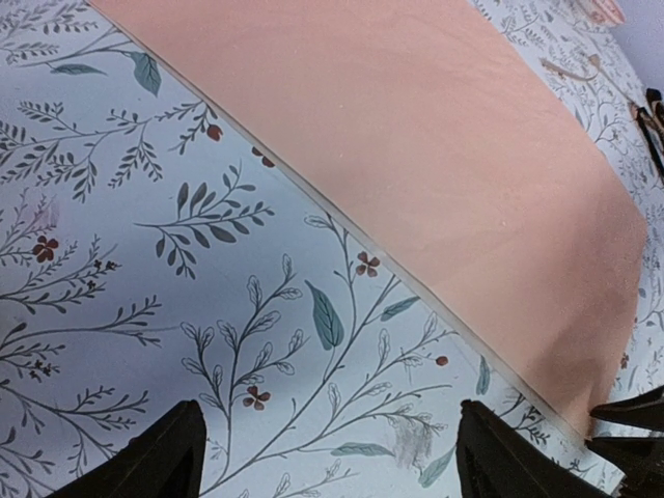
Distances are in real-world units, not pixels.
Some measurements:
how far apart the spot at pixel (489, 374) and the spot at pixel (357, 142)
15.9 centimetres
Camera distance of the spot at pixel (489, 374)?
18.9 centimetres
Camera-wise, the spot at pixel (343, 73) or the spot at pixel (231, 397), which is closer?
the spot at pixel (231, 397)
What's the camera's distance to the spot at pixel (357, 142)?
19.8 centimetres
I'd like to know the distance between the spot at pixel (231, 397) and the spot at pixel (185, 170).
11.2 centimetres
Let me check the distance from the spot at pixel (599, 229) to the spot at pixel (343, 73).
25.9 centimetres
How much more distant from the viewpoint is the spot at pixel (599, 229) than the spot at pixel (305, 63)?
5.5 centimetres
